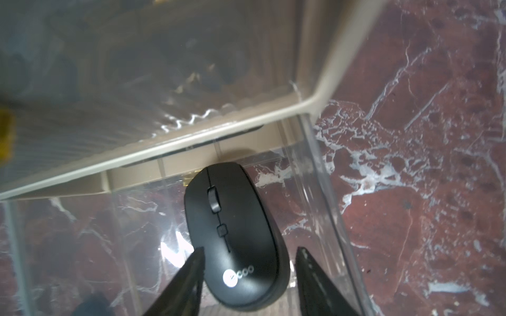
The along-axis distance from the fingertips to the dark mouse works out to 21 millimetres.
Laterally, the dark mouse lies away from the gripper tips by 11 millimetres left.
